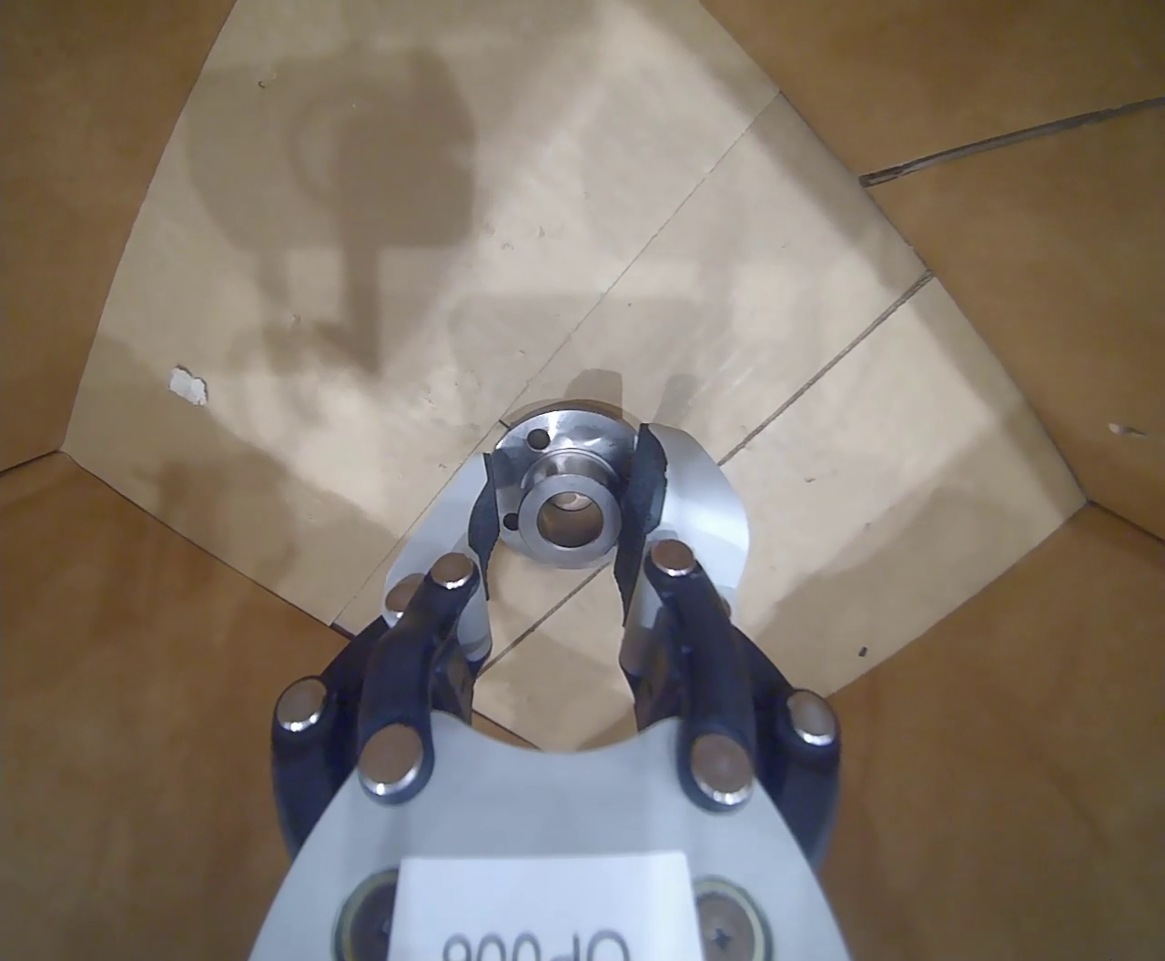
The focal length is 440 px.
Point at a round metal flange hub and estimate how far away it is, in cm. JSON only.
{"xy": [570, 515], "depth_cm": 13.4}
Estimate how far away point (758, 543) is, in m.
0.145
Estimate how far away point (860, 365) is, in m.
0.119
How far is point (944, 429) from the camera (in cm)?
12.5
